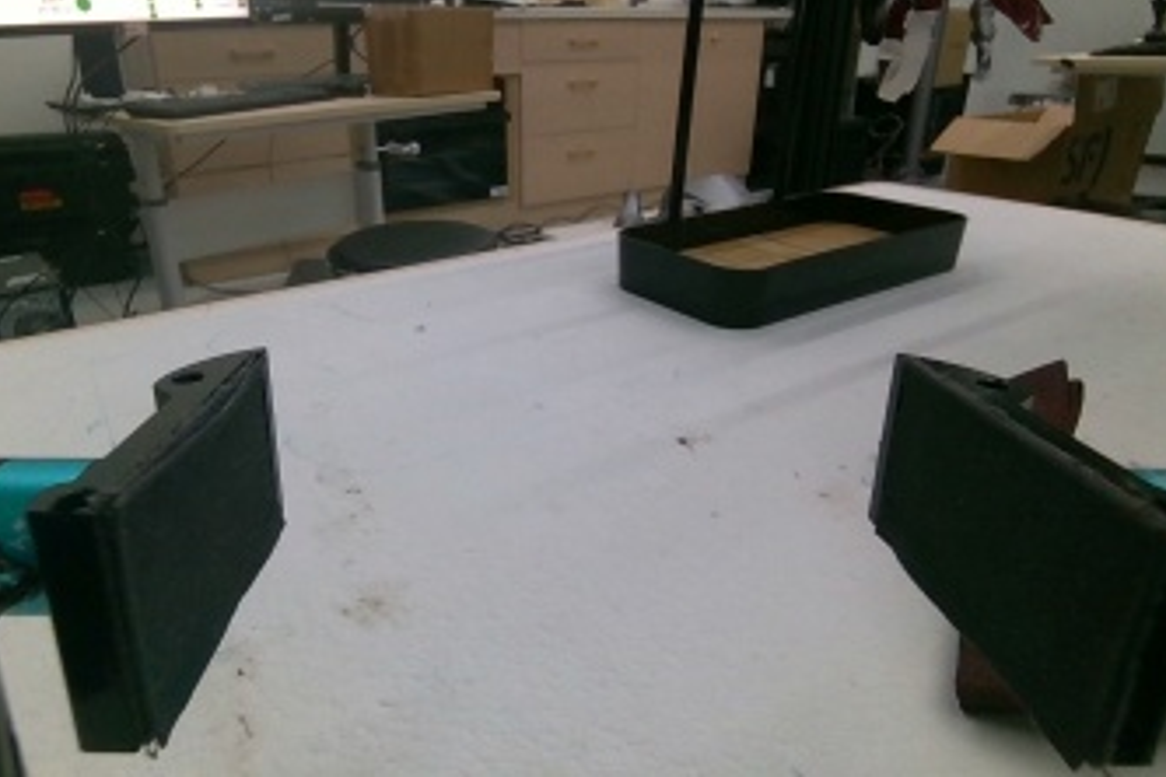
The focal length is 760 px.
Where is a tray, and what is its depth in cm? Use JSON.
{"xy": [761, 281], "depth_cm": 35.5}
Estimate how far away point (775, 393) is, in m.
0.30
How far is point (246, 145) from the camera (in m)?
2.04
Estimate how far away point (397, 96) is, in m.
1.64
